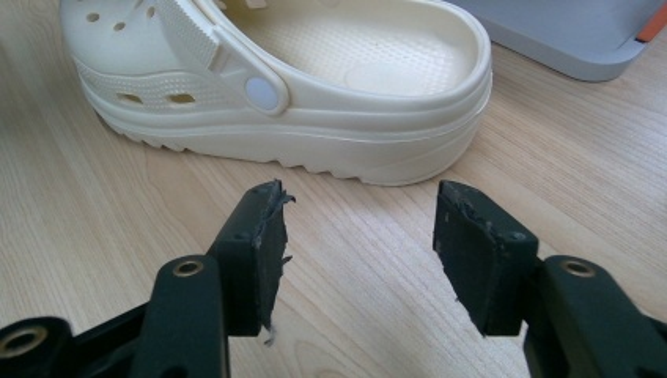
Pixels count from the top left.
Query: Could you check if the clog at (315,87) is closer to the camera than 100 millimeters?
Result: No.
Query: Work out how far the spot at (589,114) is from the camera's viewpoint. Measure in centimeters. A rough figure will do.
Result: 19 centimeters, roughly.
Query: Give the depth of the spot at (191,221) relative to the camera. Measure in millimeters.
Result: Approximately 185 millimeters.
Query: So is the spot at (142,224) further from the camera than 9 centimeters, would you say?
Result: Yes.
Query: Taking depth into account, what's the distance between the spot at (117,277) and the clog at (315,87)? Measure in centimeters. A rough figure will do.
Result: My estimate is 14 centimeters.
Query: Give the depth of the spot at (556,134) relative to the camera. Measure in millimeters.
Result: Roughly 182 millimeters from the viewpoint.
